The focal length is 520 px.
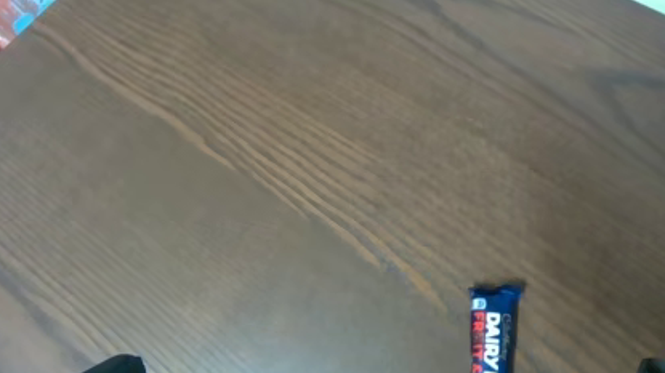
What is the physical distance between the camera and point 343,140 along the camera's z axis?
1.531ft

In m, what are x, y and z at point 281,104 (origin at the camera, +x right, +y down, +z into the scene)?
(-0.046, -0.075, 0.490)

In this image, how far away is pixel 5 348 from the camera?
442mm

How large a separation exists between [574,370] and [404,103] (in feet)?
0.861

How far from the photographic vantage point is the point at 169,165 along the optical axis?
0.483m

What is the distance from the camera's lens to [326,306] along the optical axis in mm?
413

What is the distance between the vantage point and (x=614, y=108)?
43.8 cm

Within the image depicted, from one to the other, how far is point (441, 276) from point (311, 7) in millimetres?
297

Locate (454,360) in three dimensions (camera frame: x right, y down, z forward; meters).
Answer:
(0.092, 0.132, 0.382)

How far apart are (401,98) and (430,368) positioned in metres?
0.236

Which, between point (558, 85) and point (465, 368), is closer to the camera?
point (465, 368)

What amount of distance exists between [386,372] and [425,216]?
12.7 cm

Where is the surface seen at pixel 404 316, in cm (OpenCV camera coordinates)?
(5.7, 10.1, 40.0)

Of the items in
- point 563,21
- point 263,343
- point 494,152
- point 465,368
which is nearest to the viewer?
point 465,368

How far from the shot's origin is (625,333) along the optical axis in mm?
369

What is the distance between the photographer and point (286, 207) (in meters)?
0.450

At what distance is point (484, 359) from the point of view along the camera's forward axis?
35.9cm

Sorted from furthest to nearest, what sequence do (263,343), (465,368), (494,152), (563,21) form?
(563,21) → (494,152) → (263,343) → (465,368)

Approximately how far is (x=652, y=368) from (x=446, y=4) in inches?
18.75

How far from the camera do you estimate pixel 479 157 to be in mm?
440

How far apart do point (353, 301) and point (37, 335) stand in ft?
0.850

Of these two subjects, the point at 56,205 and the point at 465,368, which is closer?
the point at 465,368

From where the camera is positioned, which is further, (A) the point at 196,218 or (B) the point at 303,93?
(B) the point at 303,93
